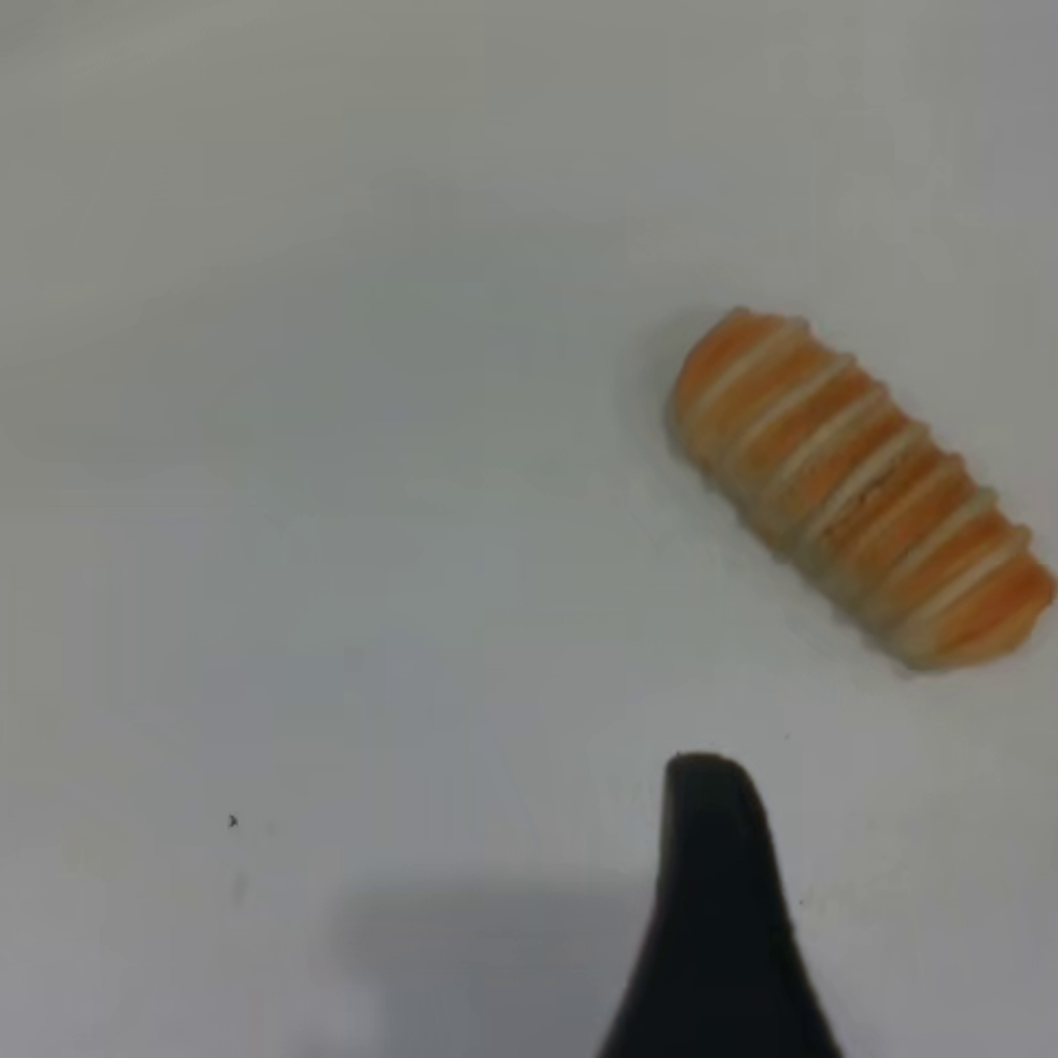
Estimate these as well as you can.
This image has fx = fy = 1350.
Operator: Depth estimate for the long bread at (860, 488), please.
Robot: The depth is 44.7 cm.
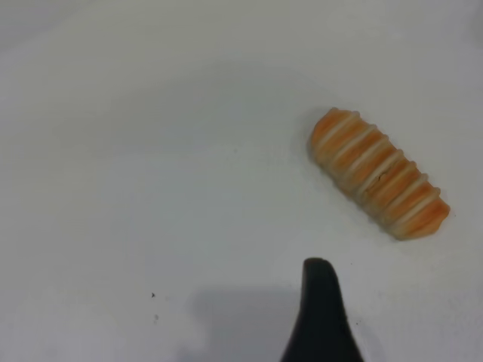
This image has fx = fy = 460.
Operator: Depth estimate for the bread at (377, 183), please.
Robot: The depth is 42.0 cm.
